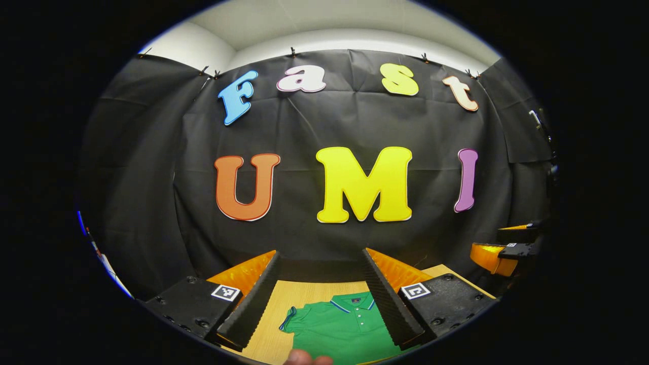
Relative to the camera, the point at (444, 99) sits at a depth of 511 mm.
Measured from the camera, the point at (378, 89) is 552 mm away.
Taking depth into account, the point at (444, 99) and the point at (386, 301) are 893 mm apart.
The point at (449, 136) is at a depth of 491 mm.
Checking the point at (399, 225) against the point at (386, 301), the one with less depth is the point at (386, 301).
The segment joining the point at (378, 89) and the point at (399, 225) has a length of 635 mm.
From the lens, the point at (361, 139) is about 532 mm away.
